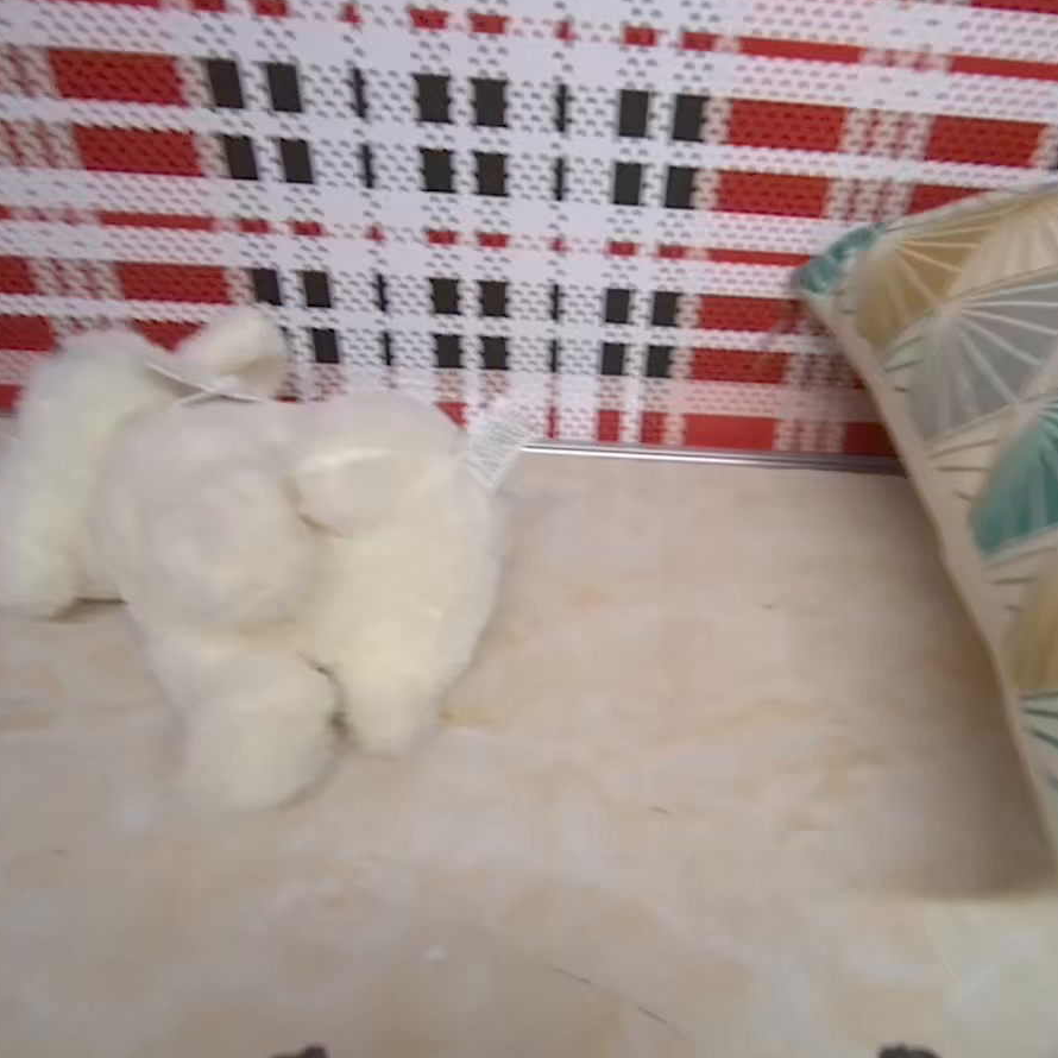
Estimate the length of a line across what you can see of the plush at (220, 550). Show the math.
Real size ~ 20.2 cm
Opposite edges: (14, 439), (455, 678)
Size in pixels = sqrt((455 - 14)**2 + (678 - 439)**2) = 502 px
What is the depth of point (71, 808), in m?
0.299
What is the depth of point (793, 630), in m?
0.405
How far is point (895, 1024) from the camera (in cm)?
26.5
